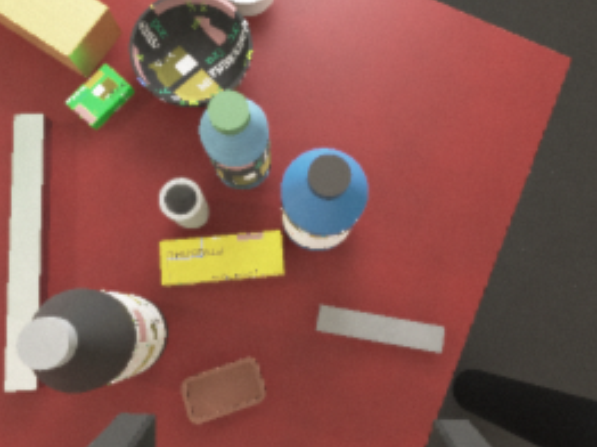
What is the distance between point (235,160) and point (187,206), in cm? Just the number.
10.4
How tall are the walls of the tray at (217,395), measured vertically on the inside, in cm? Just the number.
0.8
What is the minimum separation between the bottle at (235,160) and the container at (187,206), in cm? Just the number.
2.3
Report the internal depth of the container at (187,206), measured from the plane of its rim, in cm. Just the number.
5.5
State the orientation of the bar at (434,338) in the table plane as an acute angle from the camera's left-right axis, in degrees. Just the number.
10
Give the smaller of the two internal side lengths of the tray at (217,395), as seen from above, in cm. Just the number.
3.2
